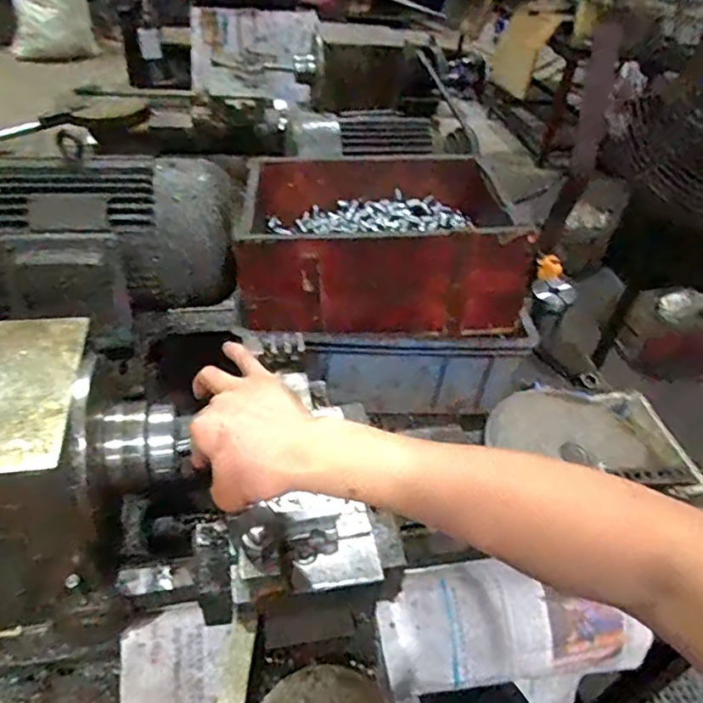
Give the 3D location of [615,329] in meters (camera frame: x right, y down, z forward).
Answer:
(0.977, -0.083, 2.149)

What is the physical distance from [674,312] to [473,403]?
1584 millimetres

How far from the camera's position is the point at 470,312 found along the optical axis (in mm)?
743

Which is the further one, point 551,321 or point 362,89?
point 362,89

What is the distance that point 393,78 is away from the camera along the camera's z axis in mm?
1278

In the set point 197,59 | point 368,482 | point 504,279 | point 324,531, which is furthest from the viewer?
point 197,59

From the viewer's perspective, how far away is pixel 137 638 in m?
0.553

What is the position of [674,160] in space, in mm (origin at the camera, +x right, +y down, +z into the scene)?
(1125, -664, 2026)

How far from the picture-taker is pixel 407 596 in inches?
23.38

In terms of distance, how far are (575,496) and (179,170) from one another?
23.92 inches

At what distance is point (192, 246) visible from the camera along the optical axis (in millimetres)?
712

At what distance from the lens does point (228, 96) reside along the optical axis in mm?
1162

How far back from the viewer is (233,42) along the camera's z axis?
8.501 ft

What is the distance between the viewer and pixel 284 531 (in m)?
0.448

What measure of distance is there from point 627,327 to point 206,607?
6.602 feet

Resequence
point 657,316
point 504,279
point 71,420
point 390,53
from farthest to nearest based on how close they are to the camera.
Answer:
point 657,316 > point 390,53 > point 504,279 > point 71,420

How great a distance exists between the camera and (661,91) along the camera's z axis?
2.367m

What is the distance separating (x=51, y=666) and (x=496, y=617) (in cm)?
43.8

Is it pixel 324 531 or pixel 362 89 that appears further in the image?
pixel 362 89

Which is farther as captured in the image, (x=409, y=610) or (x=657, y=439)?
(x=657, y=439)

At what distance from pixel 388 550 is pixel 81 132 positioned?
114.4 centimetres

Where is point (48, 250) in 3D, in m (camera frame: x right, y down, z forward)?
(-0.326, -0.109, 0.626)

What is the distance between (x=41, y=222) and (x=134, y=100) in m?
0.766
